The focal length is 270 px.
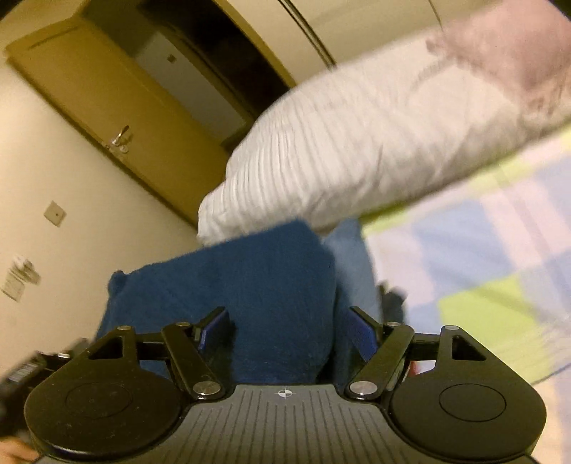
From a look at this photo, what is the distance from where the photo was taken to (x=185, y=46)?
2361mm

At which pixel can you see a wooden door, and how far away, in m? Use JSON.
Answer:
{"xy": [118, 107], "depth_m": 1.232}

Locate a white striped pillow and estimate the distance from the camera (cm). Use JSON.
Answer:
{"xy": [357, 150], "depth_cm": 47.5}

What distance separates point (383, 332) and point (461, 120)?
51.9 centimetres

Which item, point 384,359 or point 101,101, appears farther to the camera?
point 101,101

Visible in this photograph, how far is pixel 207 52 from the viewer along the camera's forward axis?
250.0 cm

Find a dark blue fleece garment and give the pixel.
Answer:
(257, 303)

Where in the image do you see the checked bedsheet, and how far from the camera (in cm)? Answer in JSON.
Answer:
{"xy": [482, 257], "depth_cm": 33.7}

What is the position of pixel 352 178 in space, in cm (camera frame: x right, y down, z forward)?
(12.9, -12.9, 48.1)

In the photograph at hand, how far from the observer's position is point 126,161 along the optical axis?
122.3 centimetres

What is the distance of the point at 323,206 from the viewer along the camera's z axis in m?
0.509

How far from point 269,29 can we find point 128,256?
5.630 ft

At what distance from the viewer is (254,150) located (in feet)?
2.161

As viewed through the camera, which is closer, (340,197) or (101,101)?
(340,197)

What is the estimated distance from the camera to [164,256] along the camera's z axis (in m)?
1.388

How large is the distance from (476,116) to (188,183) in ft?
5.317

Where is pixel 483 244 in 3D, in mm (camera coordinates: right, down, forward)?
(329, -1, 346)

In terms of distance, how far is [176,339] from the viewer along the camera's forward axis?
0.259 ft

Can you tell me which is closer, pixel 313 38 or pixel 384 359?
pixel 384 359

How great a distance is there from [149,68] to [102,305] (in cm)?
297.0

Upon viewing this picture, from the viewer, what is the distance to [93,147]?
3.683ft
